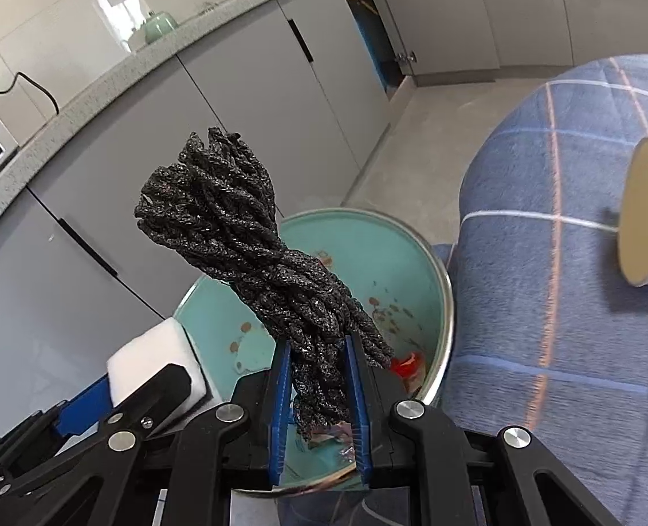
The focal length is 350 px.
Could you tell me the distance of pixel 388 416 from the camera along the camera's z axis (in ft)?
0.25

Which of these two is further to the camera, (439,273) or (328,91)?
(328,91)

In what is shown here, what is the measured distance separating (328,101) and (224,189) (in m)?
1.03

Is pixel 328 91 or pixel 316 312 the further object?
pixel 328 91

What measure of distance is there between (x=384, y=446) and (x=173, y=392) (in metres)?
0.11

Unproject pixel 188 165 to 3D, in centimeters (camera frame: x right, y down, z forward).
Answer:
(-4.4, -3.2, 10.7)

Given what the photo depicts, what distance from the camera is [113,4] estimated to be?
851 mm

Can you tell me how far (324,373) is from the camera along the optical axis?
119 mm

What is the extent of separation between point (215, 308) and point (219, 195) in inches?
8.69

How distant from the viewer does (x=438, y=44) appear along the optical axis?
140.8 cm

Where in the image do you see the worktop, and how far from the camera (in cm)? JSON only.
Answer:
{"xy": [547, 339], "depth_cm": 13.2}

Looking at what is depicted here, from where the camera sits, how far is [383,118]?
4.399ft

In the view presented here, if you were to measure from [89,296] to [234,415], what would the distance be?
593 millimetres

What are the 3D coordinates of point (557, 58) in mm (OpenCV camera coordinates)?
(1091, -934, 1164)

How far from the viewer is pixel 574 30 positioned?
997mm

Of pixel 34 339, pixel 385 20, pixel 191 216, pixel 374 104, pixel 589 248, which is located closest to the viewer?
pixel 191 216

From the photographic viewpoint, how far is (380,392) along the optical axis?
0.286ft

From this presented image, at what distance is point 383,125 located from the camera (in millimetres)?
1349
